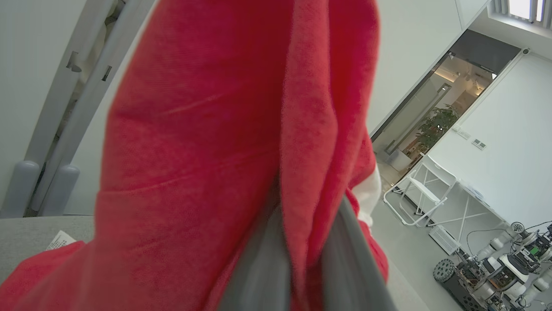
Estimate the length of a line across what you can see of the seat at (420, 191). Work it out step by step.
True span ≈ 53.6 cm
Edge pixels: (405, 176), (437, 208)
Apparent span = √((437 - 405)² + (208 - 176)²) = 45 px
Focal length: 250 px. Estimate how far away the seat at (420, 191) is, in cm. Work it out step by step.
Depth = focal length · true span / apparent span = 250 · 53.6 / 45 = 297.8 cm
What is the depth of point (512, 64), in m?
2.952
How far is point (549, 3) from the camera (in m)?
2.069
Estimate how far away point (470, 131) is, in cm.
311.2
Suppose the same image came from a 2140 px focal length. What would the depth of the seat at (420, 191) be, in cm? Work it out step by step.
Depth = focal length · true span / apparent span = 2140 · 53.6 / 45 = 2549.0 cm
